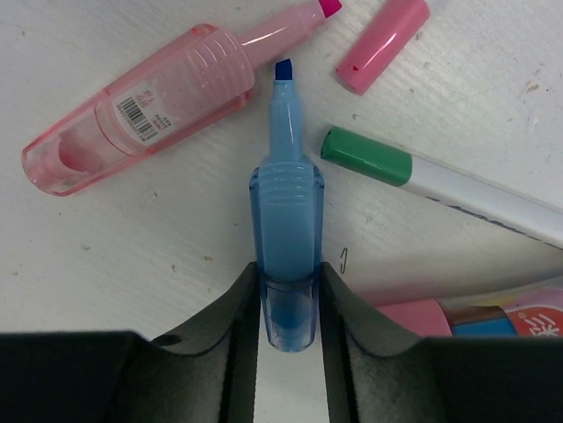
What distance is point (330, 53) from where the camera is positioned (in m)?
0.116

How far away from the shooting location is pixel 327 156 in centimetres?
12.4

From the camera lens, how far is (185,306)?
0.528 feet

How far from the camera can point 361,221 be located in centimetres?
14.1

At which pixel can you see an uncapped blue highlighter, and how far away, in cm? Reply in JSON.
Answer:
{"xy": [287, 204], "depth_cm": 12.3}

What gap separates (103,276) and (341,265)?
101 mm

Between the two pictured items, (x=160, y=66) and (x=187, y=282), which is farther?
(x=187, y=282)

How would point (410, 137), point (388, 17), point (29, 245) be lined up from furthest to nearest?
1. point (29, 245)
2. point (410, 137)
3. point (388, 17)

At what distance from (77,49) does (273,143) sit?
70mm

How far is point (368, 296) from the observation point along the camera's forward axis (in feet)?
0.512

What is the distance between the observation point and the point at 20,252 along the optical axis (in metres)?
0.151

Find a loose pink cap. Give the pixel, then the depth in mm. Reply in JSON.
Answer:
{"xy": [383, 40], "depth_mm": 107}

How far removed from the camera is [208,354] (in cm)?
6.0

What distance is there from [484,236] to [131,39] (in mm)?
147

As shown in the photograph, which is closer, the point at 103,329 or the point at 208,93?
the point at 208,93

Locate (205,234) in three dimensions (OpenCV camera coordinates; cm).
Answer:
(-3.0, 0.9, 14.5)

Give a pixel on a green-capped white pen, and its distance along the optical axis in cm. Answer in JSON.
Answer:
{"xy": [452, 181], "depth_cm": 12.9}

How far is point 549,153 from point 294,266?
0.333ft

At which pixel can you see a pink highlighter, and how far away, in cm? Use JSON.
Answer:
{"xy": [144, 107], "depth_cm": 11.3}

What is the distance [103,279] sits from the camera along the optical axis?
156mm

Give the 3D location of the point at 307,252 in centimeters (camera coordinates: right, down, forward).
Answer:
(0.9, 1.5, 13.0)
